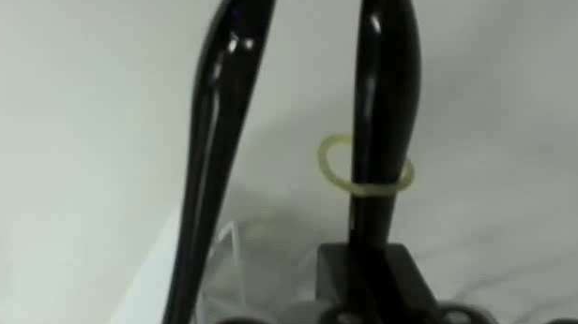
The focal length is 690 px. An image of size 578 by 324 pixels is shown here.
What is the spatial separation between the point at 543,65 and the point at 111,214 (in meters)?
0.198

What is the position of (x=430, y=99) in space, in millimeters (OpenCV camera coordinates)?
(60, -26, 303)

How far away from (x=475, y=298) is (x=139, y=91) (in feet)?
0.678

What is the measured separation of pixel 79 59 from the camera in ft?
0.882

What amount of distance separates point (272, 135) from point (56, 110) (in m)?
0.091

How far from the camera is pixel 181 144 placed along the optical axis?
0.972 feet

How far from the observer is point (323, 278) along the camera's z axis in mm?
155

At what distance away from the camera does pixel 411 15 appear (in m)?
0.143

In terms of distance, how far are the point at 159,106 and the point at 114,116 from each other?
20 millimetres

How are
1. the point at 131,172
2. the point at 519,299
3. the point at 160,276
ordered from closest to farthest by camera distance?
the point at 131,172 → the point at 160,276 → the point at 519,299

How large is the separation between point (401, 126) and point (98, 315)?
0.240 metres

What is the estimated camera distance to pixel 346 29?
0.281 m

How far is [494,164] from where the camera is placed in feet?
1.067

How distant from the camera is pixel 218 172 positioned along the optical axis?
0.156 meters

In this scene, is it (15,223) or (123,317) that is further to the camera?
(123,317)

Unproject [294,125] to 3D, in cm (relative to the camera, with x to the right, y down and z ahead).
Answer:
(0.2, -1.5, 30.0)

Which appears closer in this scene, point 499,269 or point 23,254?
point 23,254

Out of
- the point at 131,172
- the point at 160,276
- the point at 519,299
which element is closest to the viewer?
the point at 131,172

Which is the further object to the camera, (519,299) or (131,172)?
(519,299)

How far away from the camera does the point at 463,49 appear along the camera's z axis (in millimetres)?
294

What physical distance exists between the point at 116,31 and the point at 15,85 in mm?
47

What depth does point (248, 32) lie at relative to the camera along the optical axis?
5.44 inches

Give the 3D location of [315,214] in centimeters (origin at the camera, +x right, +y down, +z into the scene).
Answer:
(1.2, 2.5, 32.7)
